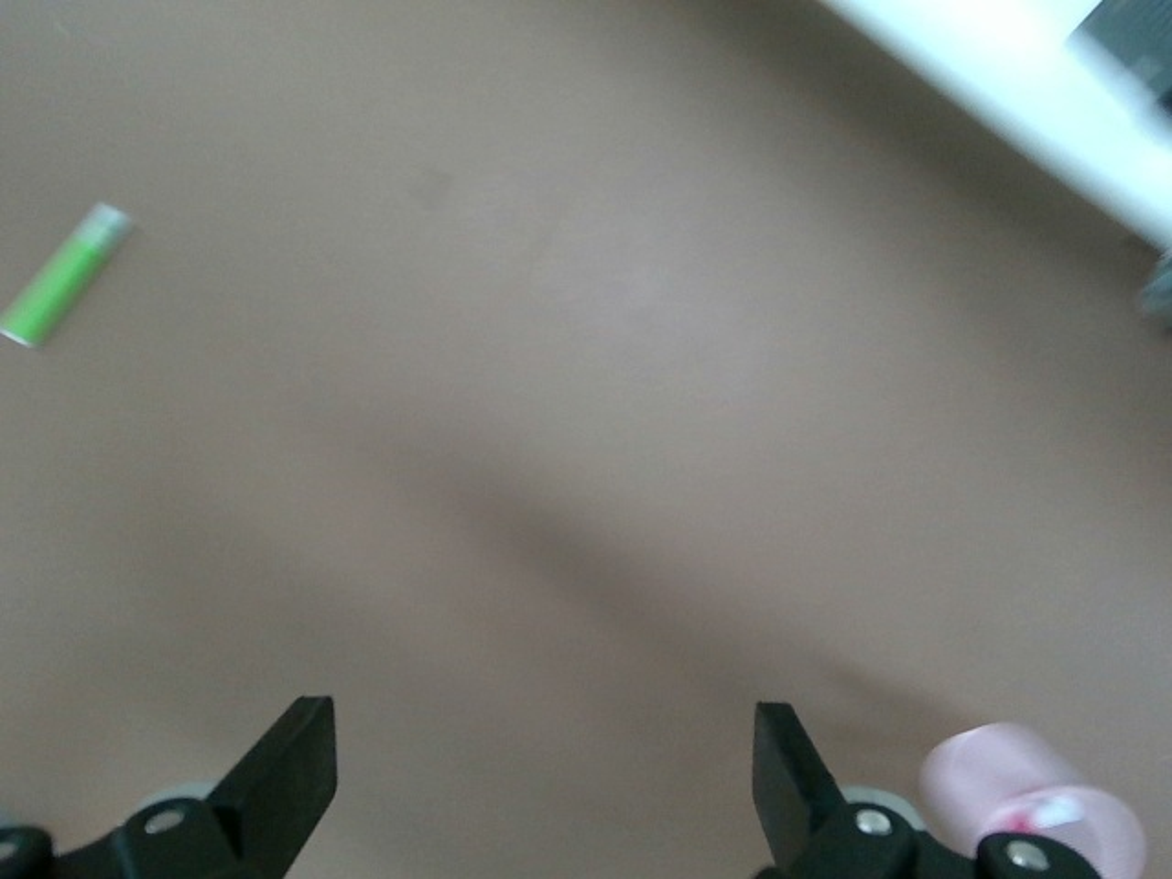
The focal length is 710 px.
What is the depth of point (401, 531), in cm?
56.3
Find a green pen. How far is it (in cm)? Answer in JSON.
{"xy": [63, 277], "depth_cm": 55.4}
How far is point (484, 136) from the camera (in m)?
0.535
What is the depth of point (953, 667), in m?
0.555
